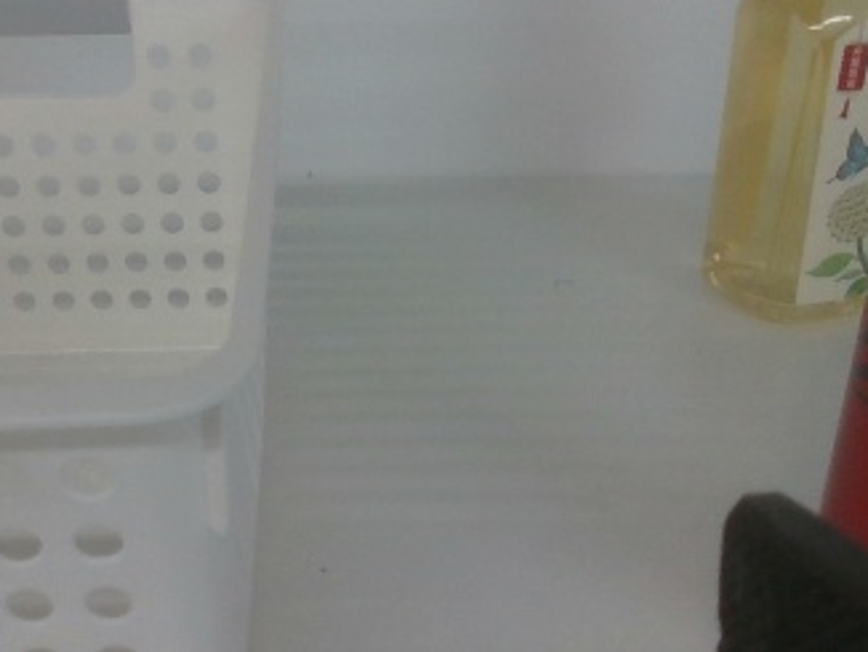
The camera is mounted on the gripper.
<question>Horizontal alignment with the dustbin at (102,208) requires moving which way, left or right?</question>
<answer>For the dustbin at (102,208), it's left.</answer>
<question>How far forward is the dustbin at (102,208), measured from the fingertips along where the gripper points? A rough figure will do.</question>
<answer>Around 33 centimeters forward.</answer>
